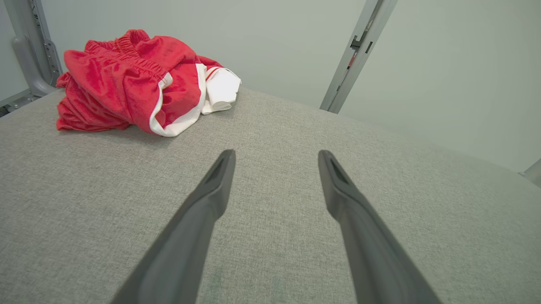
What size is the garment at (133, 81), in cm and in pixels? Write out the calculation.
True size ≈ 27.8 cm
Endpoints: (59, 77), (238, 88)
Size in the image = √((238 - 59)² + (88 - 77)²) = 179 px
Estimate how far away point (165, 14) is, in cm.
60.6
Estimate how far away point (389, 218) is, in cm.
23.7
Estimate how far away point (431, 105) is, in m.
0.716
